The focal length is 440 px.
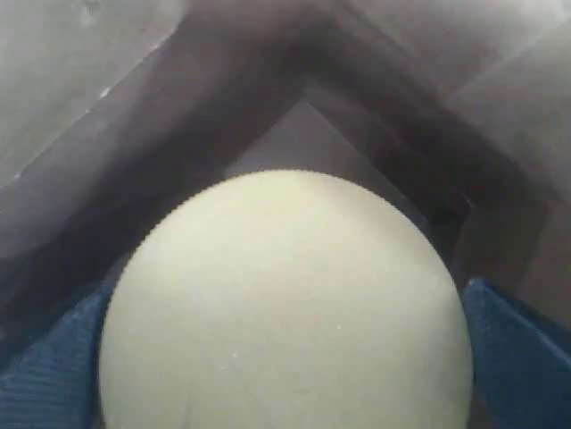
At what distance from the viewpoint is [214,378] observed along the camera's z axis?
0.072 metres

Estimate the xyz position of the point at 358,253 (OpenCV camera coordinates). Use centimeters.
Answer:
(1.4, 1.1, 8.4)

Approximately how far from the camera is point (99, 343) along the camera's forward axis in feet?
0.272

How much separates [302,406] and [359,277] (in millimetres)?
24

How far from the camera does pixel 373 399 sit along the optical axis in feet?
0.242

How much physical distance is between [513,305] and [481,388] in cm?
1.7

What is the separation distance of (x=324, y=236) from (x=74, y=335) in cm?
4.8

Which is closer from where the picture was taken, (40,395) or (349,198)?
(40,395)

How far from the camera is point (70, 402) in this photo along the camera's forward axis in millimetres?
70

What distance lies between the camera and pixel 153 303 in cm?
7.7

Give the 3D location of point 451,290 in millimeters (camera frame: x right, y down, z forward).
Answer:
(33, 19, 88)

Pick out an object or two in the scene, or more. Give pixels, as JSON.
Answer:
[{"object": "clear olive-lidded jar", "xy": [285, 305]}]

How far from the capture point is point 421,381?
7.6 centimetres

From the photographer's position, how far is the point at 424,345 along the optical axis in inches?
3.10

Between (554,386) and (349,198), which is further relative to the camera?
(349,198)

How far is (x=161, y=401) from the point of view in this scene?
0.230 feet

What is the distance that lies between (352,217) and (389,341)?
2.4cm
